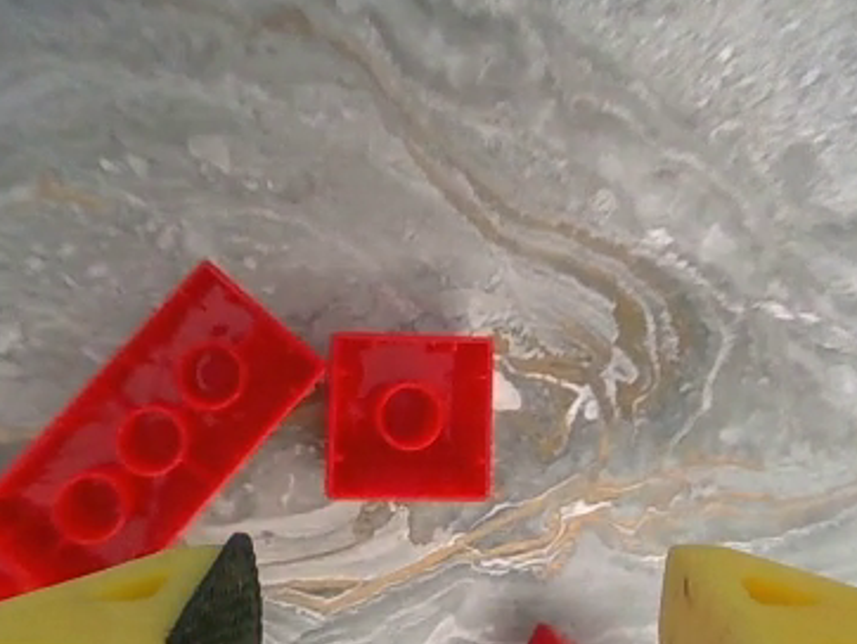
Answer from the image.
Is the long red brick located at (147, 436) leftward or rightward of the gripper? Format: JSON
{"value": "left"}
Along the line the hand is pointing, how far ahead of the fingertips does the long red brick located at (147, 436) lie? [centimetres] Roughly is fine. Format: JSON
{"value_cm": 7}
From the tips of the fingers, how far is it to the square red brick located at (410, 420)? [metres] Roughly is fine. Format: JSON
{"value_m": 0.09}
